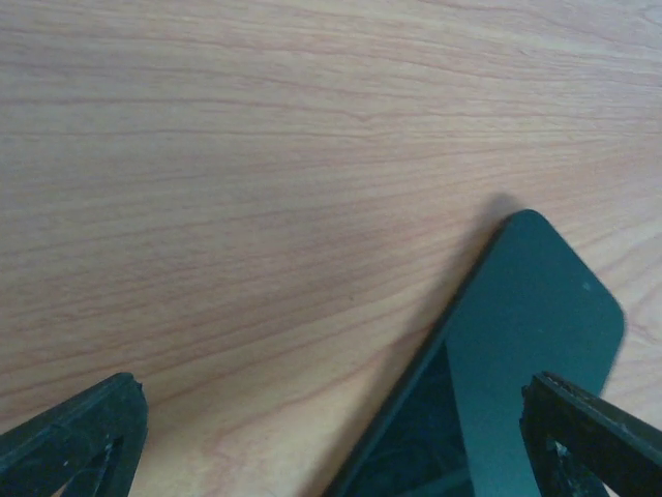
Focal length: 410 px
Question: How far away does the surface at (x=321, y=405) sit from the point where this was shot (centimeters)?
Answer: 11.7 cm.

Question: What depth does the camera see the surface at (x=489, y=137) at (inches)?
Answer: Roughly 6.6 in.

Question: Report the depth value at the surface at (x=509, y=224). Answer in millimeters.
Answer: The camera is 154 mm from the surface at (x=509, y=224).

